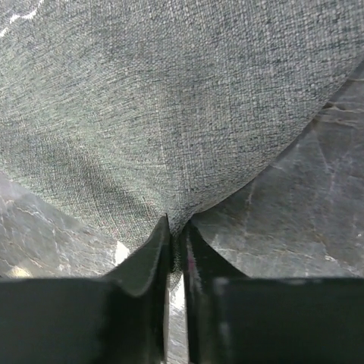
Query: how far left-right is the cloth seen at [167, 105] relative to the hand
Result: 0.4 cm left.
Query: Depth to the cloth seen at [167, 105], please.
A. 6.2 cm B. 12.4 cm C. 3.1 cm
Result: B
